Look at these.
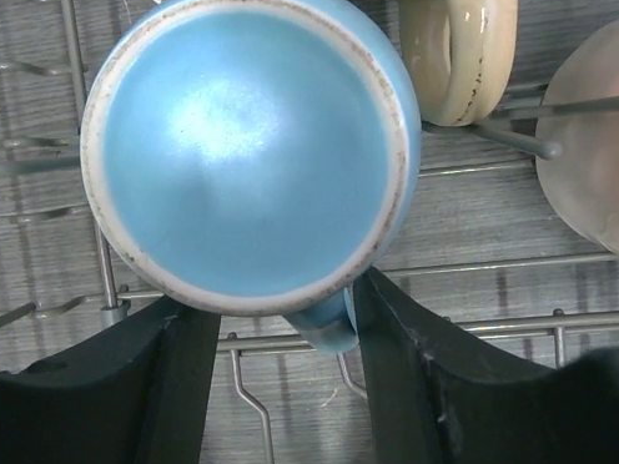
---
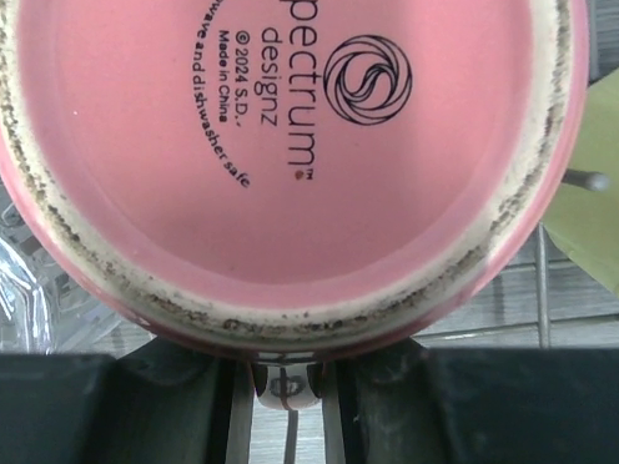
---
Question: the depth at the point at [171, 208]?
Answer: 7.7 cm

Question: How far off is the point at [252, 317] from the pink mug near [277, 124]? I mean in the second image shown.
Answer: 3.1 cm

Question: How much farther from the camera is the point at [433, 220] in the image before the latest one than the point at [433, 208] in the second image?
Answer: 15.0 cm

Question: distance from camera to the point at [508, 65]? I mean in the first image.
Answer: 12.8 cm

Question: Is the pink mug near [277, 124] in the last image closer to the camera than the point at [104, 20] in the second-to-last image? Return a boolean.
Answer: true

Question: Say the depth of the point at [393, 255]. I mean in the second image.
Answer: 7.8 cm

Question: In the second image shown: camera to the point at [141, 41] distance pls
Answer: 7.4 cm

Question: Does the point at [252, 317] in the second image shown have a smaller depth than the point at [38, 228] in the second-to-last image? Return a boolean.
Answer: true

